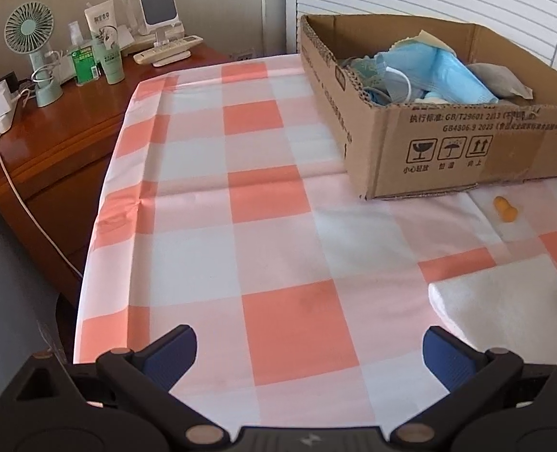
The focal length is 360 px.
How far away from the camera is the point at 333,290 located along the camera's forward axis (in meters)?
0.206

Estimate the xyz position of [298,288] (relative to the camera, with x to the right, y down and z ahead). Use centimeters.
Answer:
(1.2, 3.7, 20.9)

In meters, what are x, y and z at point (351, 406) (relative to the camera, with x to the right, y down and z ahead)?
(0.035, 0.089, 0.159)

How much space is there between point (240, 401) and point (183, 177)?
180mm

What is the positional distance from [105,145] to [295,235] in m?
0.403

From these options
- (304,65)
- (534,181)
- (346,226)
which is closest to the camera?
(346,226)

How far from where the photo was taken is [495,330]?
0.171m

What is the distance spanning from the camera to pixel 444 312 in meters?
0.180

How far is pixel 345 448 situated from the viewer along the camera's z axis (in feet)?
0.165

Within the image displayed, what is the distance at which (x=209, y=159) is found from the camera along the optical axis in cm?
29.5

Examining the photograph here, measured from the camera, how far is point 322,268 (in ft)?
0.713

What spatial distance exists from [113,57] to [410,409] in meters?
0.660

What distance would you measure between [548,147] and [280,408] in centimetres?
28.0

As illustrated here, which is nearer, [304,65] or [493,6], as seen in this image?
[304,65]

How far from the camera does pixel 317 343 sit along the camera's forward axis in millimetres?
184

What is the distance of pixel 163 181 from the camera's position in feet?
0.905

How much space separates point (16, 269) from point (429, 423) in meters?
0.607

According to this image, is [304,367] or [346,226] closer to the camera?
[304,367]

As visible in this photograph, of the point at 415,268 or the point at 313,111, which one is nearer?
the point at 415,268

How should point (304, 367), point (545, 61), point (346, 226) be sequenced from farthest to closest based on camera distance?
point (545, 61)
point (346, 226)
point (304, 367)

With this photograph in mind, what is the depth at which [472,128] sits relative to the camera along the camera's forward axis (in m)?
0.208

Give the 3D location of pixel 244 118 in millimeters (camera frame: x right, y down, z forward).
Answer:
(-34, -105, 338)

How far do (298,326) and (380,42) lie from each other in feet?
1.216
